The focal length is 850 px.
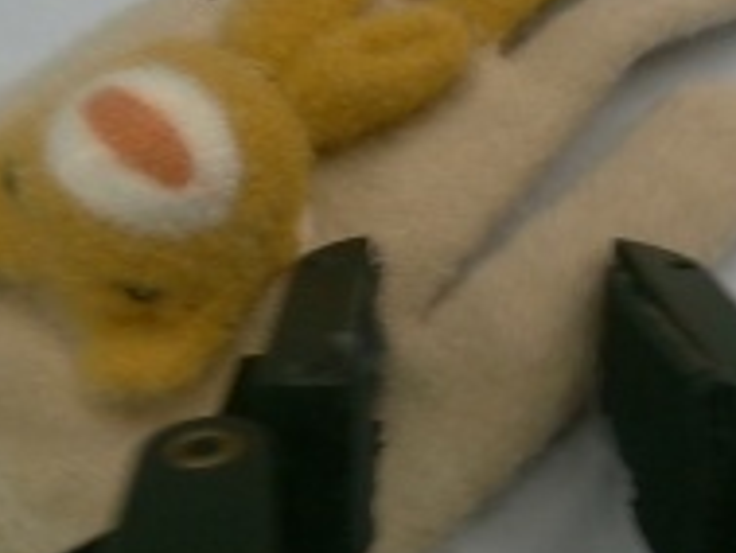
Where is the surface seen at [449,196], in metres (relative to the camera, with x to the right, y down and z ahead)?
(0.010, -0.010, 0.105)

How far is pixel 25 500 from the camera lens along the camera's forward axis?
92 millimetres

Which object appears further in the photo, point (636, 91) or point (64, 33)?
point (64, 33)

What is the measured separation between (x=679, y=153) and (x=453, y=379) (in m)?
0.042

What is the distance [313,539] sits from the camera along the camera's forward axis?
0.237 ft

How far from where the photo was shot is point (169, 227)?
9.1 cm

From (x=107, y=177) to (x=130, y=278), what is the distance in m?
0.011

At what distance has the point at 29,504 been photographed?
0.302ft

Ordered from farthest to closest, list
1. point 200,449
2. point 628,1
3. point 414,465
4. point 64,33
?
point 64,33 > point 628,1 > point 414,465 > point 200,449

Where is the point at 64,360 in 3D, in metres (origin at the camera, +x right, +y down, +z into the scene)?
(-0.034, 0.009, 0.098)

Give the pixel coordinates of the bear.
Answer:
[126,208]

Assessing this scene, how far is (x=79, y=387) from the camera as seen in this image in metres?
0.096

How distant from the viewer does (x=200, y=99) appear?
3.64 inches

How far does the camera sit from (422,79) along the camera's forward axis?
0.106m

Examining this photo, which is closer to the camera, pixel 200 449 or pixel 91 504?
pixel 200 449

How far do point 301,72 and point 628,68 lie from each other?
52 millimetres

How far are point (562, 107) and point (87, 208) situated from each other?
0.207 ft

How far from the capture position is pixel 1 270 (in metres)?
0.100
